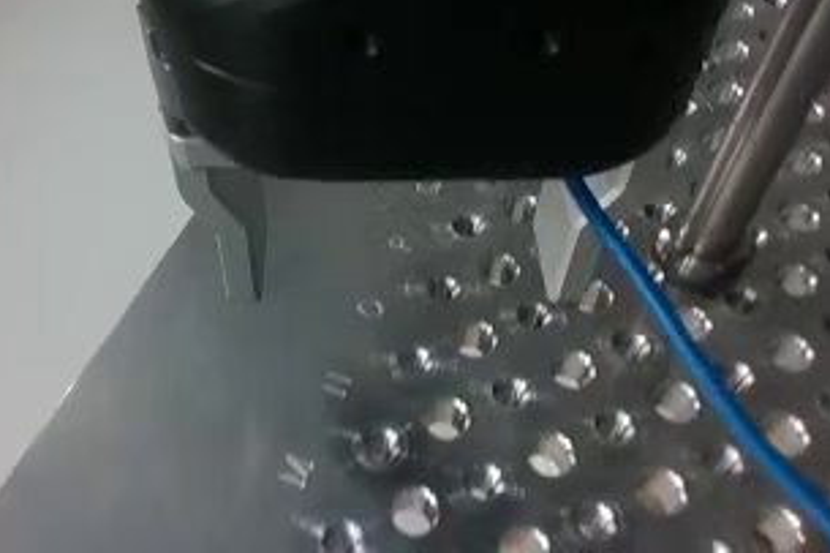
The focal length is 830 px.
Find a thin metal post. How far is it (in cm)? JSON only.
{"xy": [757, 123], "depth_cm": 15.1}
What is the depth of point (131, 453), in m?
0.157
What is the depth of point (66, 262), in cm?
18.9
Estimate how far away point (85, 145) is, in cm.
21.3
